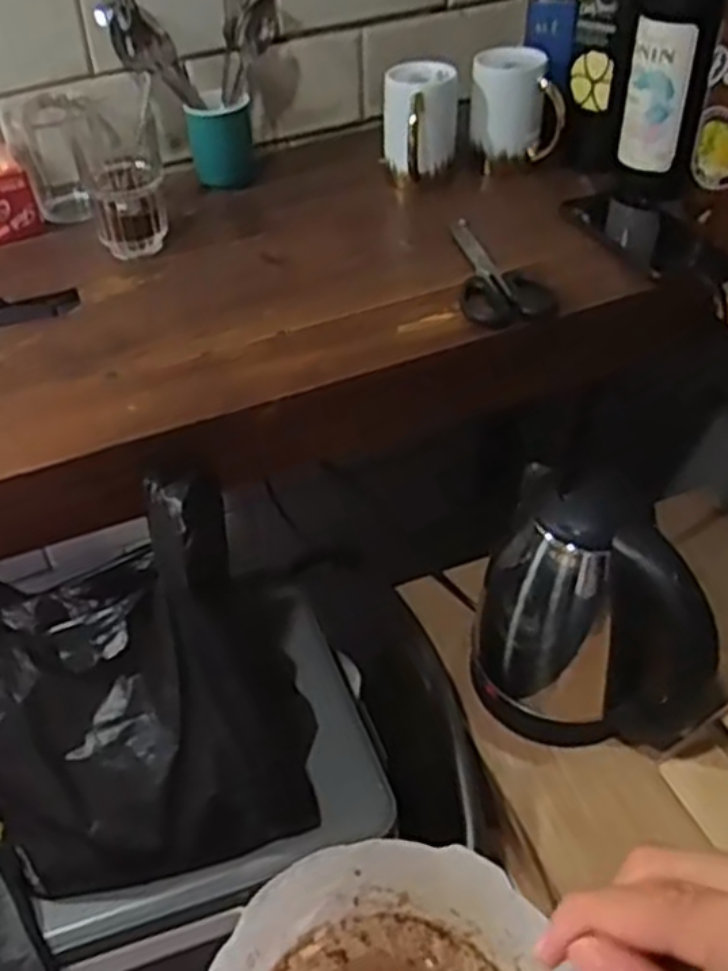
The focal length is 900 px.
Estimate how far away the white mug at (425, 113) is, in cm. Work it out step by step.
Edge pixels: (417, 59), (417, 180)
Real size ≈ 11.5 cm
Size in pixels = 180 - 59 = 121 px
Depth = focal length · real size / size in pixels = 900 · 11.5 / 121 = 85.5 cm
